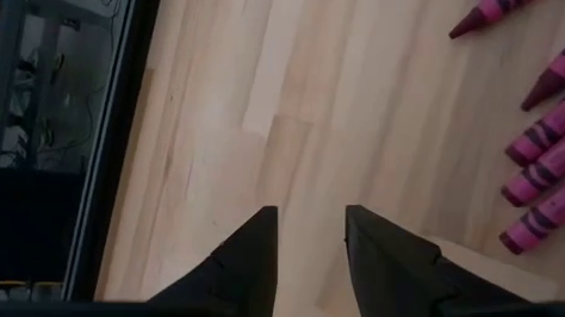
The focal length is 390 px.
deeper object, the point at 563,28 vs the point at 20,181: point at 20,181
the point at 535,268 depth value (mm): 122
foreground pick, the point at 4,101 vs the point at 273,230: point at 273,230
